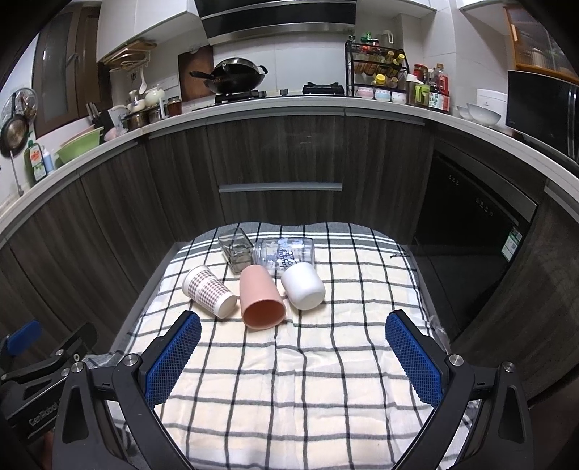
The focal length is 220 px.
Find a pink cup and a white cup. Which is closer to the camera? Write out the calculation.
Pink cup: at (260, 299), depth ≈ 32.8 cm
White cup: at (304, 287), depth ≈ 36.4 cm
Depths: 32.8 < 36.4
Answer: pink cup
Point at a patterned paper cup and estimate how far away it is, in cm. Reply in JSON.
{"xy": [202, 286], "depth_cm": 36.9}
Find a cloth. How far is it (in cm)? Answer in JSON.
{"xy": [316, 391], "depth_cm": 27.3}
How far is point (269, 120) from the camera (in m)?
0.799
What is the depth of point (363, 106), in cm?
70.7
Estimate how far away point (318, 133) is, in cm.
81.9
